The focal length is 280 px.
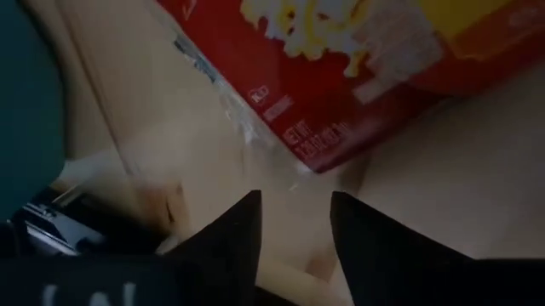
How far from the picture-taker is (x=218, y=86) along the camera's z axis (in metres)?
0.106

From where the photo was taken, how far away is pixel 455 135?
0.080 metres

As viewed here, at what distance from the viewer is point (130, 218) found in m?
0.211

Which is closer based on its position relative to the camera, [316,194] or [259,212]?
[259,212]

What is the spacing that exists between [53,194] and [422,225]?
0.265 metres

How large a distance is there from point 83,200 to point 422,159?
0.243 metres

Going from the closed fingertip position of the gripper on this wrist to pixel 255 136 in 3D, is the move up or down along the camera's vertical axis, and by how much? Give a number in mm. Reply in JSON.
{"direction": "up", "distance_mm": 27}

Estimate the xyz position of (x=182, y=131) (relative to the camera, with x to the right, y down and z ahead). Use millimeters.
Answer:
(-43, -12, 130)

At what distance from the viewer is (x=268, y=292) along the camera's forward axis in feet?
0.635

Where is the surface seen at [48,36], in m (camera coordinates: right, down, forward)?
(-0.106, -0.056, 0.128)

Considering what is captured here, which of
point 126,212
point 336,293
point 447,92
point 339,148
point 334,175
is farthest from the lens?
point 126,212

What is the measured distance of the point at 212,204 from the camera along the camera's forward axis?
157 millimetres

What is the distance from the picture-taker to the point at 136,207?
197mm

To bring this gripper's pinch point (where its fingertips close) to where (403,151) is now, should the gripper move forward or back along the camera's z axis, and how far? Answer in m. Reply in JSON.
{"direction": "back", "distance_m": 0.019}

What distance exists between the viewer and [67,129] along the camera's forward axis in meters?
0.171

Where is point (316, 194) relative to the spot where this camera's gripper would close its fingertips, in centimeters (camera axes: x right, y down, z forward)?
(0.8, -0.3, 0.9)

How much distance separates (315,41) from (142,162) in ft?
0.433

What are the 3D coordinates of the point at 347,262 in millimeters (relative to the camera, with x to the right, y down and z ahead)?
(23, 34, 87)

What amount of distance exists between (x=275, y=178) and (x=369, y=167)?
0.042 m

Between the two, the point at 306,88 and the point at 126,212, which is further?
the point at 126,212

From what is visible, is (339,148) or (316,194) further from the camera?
(316,194)

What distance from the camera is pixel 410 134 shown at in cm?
8.6

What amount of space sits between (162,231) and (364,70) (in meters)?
0.189

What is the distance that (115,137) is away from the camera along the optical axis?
15.6 cm

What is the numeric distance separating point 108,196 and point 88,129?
0.211ft

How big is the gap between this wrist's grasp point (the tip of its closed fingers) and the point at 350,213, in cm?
2.9

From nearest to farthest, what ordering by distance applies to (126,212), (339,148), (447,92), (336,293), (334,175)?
(447,92), (339,148), (334,175), (336,293), (126,212)
